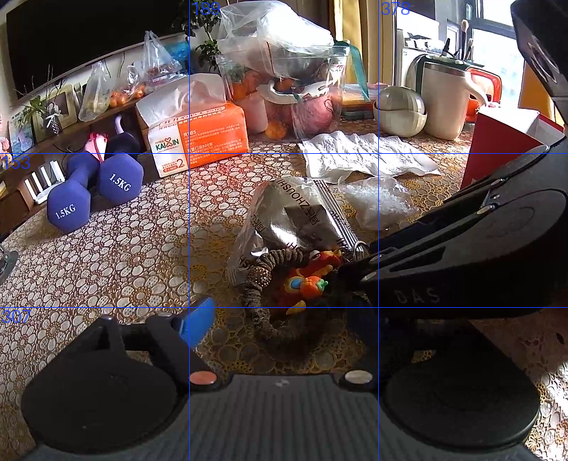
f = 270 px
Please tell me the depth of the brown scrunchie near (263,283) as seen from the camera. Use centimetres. 17
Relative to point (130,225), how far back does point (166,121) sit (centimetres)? 5
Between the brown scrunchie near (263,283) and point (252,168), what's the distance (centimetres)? 20
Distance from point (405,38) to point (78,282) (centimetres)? 200
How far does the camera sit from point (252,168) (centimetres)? 33
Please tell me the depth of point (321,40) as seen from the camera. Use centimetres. 32
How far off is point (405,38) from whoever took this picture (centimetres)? 125
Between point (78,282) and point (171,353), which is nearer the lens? point (171,353)
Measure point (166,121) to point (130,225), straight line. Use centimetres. 15
